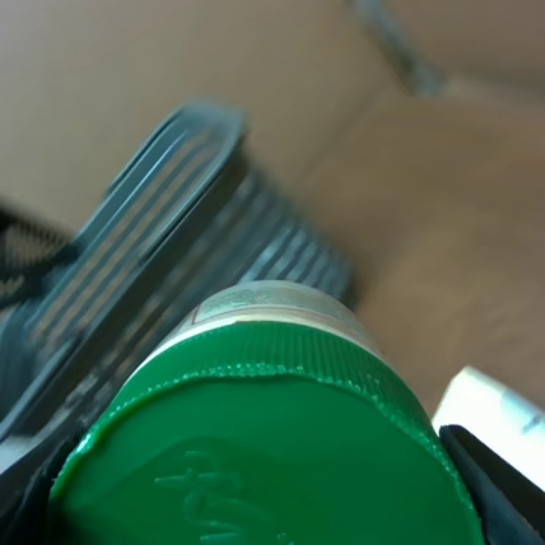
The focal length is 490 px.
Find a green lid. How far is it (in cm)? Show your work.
Location: (262, 444)
Endpoints: (90, 432), (433, 432)
Apparent size = 433 - 90 = 343 px
True size ≈ 4.7 cm
Depth = focal length · true size / apparent size = 490 · 4.7 / 343 = 6.7 cm
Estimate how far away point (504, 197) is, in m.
0.57
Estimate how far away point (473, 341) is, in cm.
49.3
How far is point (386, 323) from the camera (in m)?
0.58
